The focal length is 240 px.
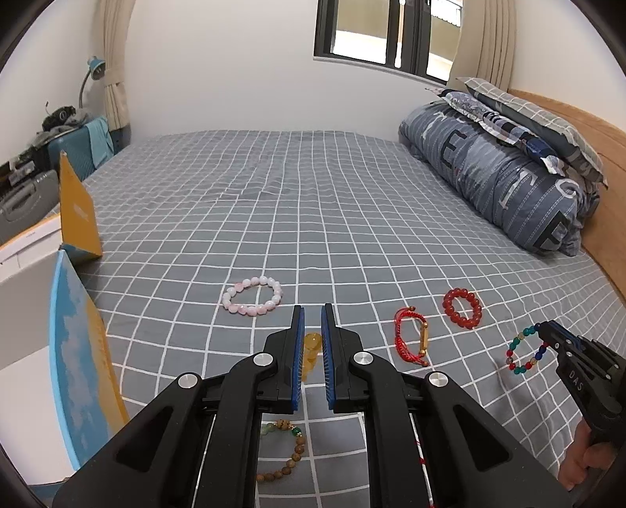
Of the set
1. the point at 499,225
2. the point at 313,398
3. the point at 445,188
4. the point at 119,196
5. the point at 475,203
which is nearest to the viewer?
the point at 313,398

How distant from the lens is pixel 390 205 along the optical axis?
607 mm

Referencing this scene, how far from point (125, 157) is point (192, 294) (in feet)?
3.11

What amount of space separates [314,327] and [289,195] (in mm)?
406

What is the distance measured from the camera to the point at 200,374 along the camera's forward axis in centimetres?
20.3

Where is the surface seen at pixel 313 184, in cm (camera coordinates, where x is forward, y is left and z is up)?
(66.9, -0.2, 19.7)

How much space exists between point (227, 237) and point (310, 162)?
1.696 ft

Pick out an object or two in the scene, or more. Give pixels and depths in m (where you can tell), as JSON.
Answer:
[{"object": "wooden bracelet", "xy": [288, 454]}, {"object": "box", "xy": [79, 352]}, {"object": "amber bracelet", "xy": [311, 354]}, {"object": "bed", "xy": [353, 218], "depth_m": 0.530}, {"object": "red cord", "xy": [412, 338]}]

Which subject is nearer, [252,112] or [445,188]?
[445,188]

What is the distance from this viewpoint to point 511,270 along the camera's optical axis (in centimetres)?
38.9

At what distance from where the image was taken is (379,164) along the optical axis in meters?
0.86

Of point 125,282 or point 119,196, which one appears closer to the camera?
point 125,282

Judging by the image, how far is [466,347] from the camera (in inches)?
9.94

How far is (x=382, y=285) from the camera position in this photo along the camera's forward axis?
13.43 inches

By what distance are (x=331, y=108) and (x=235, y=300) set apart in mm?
1026

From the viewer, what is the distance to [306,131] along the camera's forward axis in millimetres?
1023

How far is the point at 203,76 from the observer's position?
813 millimetres

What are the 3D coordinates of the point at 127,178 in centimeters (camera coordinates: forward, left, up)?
(64.3, 65.9, 27.2)
